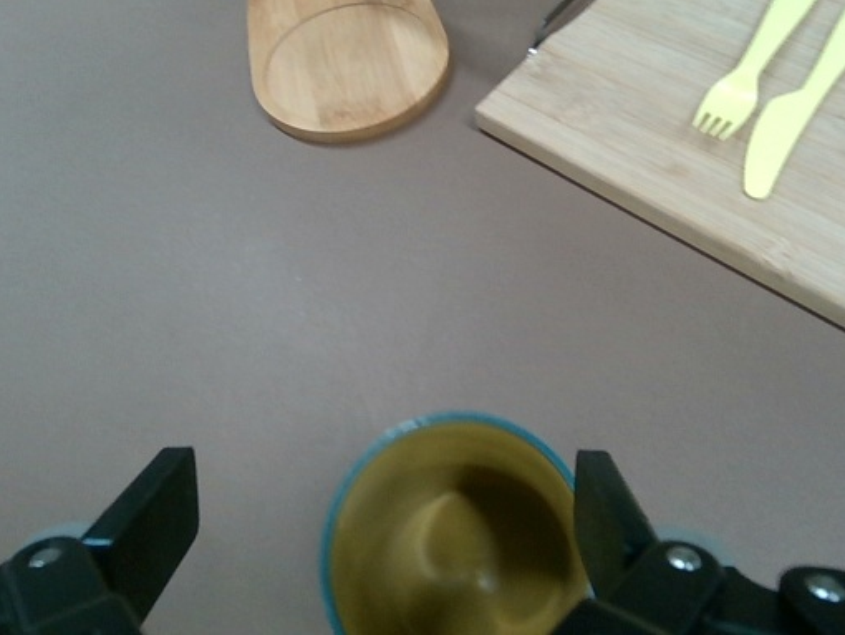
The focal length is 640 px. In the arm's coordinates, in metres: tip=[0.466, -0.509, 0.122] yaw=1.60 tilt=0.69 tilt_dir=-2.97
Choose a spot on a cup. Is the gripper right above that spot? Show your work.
Cup: at (456, 538)
Going straight down, the gripper lands at: (441, 561)
Gap right in the image ~ 0.007 m
Gap up in the image ~ 0.010 m
Image right, in the arm's axes = (cos(yaw), sin(yaw)) = (cos(1.60), sin(1.60)) = (-0.029, 1.000)
Image up, in the arm's axes = (-sin(yaw), cos(yaw)) = (-1.000, -0.029)
Move = gap right * image right + gap up * image up = 0.007 * (-0.029, 1.000) + 0.010 * (-1.000, -0.029) = (-0.010, 0.007) m
Goal = tip + move = (0.466, -0.509) + (-0.010, 0.007) = (0.456, -0.502) m
Length of the move = sqrt((-0.010)**2 + 0.007**2) = 0.012 m
Lined up (within 0.02 m)? 0.012 < 0.02, so yes
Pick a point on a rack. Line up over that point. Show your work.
Rack: at (347, 38)
Going straight down, the gripper lands at: (441, 561)
Gap right in the image ~ -0.057 m
Gap up in the image ~ 0.335 m
Image right, in the arm's axes = (cos(yaw), sin(yaw)) = (cos(1.60), sin(1.60)) = (-0.029, 1.000)
Image up, in the arm's axes = (-sin(yaw), cos(yaw)) = (-1.000, -0.029)
Move = gap right * image right + gap up * image up = -0.057 * (-0.029, 1.000) + 0.335 * (-1.000, -0.029) = (-0.333, -0.067) m
Goal = tip + move = (0.466, -0.509) + (-0.333, -0.067) = (0.133, -0.576) m
Length of the move = sqrt((-0.333)**2 + (-0.067)**2) = 0.340 m
Lined up before the move (within 0.02 m)? 0.340 >= 0.02, so no
